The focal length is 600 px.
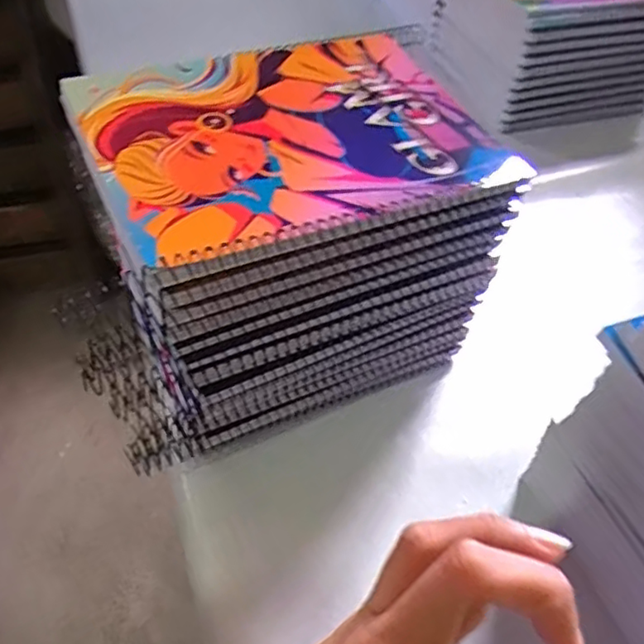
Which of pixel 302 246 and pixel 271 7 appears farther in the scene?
pixel 271 7

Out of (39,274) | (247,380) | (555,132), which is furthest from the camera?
(39,274)

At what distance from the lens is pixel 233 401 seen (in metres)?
0.33

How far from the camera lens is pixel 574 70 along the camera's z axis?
595mm

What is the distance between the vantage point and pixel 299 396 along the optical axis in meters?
0.37

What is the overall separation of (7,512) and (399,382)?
0.96m

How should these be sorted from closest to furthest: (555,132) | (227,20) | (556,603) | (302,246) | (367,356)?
(556,603), (302,246), (367,356), (555,132), (227,20)

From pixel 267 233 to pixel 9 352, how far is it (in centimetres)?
121.7

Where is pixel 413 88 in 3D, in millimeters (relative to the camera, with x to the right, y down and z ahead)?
(53, -135, 347)

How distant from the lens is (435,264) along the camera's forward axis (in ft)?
1.08

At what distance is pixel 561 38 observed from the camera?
0.56m

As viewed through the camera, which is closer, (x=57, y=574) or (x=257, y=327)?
(x=257, y=327)

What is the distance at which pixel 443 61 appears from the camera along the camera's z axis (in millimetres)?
703

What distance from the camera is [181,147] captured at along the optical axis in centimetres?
28.7

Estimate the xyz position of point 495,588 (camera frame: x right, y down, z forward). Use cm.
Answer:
(4.8, 7.3, 16.5)

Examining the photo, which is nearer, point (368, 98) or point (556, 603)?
point (556, 603)

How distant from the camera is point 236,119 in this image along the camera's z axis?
30.5cm

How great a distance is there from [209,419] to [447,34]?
552mm

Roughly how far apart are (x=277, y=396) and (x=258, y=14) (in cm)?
85.6

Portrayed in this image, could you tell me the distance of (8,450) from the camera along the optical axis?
1160 millimetres

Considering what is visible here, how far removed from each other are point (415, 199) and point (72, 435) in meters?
1.09

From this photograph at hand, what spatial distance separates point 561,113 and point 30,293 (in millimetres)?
1167

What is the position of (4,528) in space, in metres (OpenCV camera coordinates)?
(-0.564, 0.367, 1.069)
